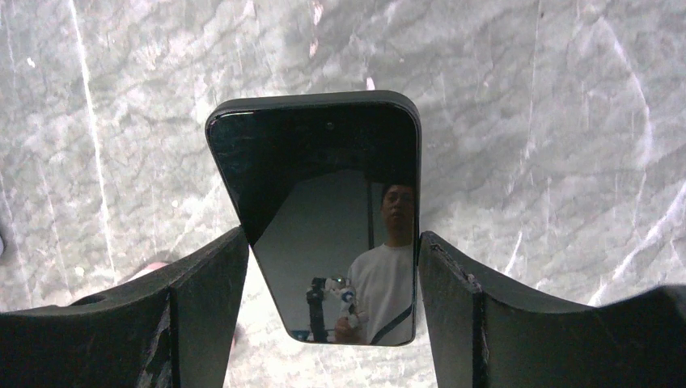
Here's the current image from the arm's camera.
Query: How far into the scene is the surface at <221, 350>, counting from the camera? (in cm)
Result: Depth: 11.3 cm.
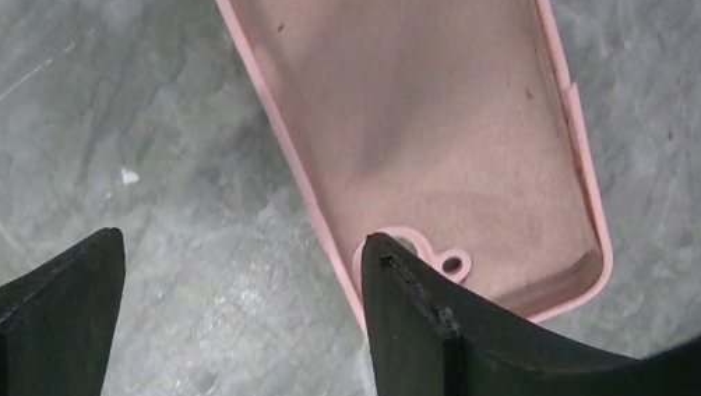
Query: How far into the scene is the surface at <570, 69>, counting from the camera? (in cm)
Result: Depth: 17.7 cm.
